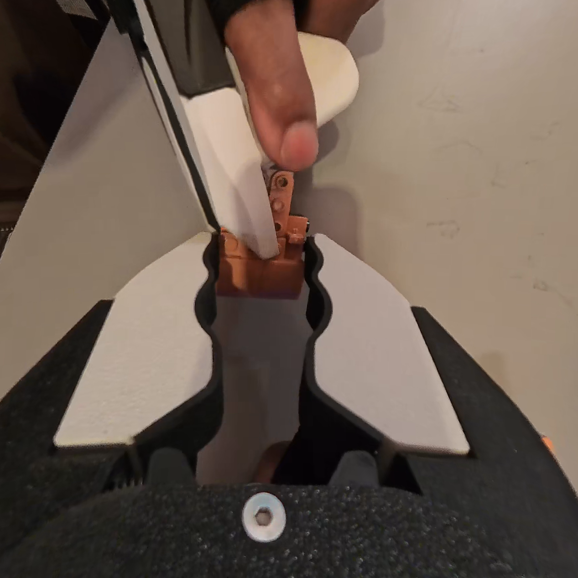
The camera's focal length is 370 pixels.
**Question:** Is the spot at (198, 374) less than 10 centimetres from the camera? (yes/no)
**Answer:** Yes

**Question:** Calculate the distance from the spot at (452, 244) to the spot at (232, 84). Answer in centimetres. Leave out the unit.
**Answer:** 13.6

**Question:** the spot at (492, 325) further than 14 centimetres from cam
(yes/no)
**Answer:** Yes

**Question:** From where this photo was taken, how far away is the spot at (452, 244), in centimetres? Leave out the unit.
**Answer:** 18.7

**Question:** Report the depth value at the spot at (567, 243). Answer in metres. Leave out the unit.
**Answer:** 0.183

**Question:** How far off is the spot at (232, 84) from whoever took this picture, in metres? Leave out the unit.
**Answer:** 0.096

